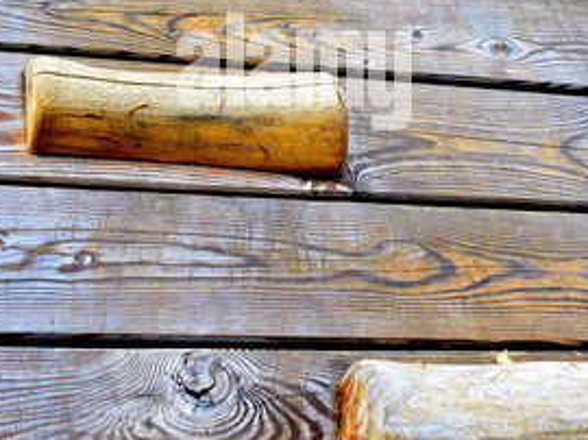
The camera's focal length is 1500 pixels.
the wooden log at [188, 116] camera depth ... 4 feet
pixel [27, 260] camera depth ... 4 feet
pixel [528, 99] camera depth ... 5 feet
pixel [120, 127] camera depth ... 4 feet
